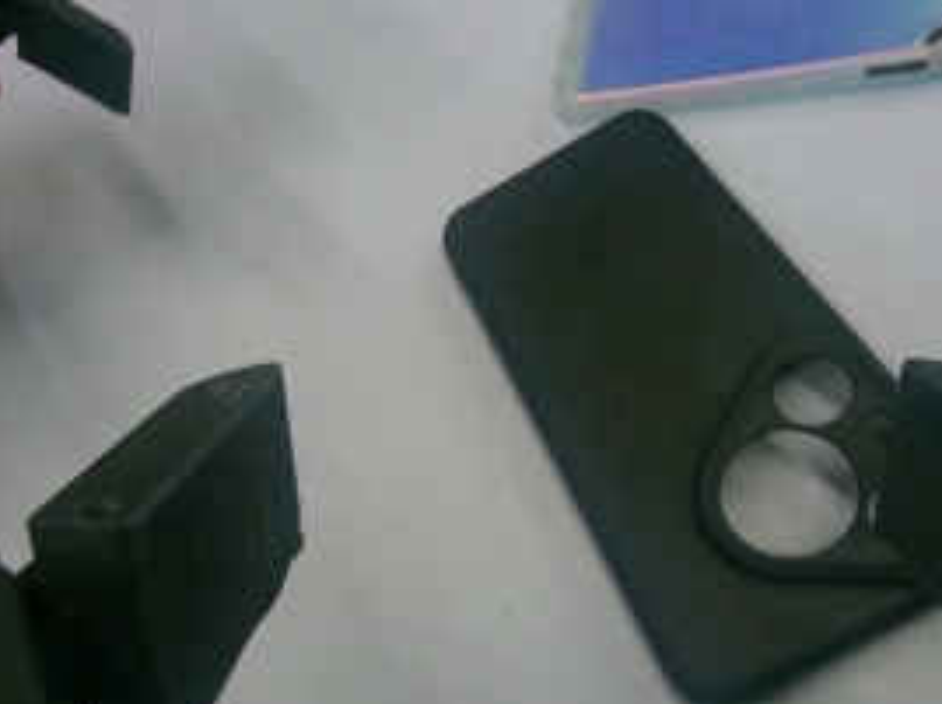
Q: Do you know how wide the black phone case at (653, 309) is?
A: 7.4 cm.
